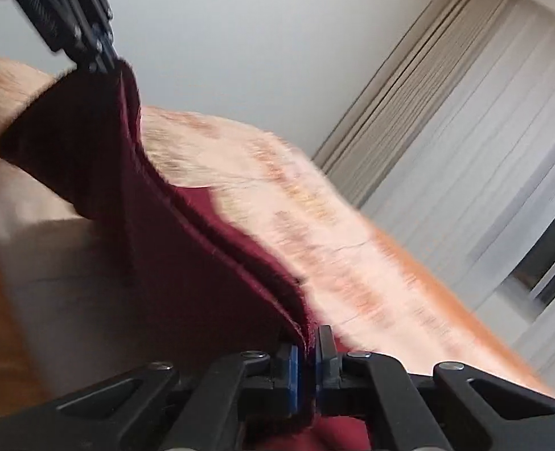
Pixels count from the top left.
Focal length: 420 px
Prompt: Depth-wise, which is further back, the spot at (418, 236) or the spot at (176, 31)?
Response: Looking at the spot at (418, 236) and the spot at (176, 31), the one further back is the spot at (418, 236).

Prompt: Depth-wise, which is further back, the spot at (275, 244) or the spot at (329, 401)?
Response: Looking at the spot at (275, 244) and the spot at (329, 401), the one further back is the spot at (275, 244).

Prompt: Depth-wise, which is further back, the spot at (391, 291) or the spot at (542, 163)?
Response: Looking at the spot at (391, 291) and the spot at (542, 163), the one further back is the spot at (542, 163).

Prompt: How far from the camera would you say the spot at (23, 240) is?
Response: From the viewpoint of this photo, the spot at (23, 240) is 39 cm away.

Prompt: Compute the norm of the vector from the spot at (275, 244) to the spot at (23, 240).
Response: Taking depth into account, the spot at (275, 244) and the spot at (23, 240) are 44 cm apart.

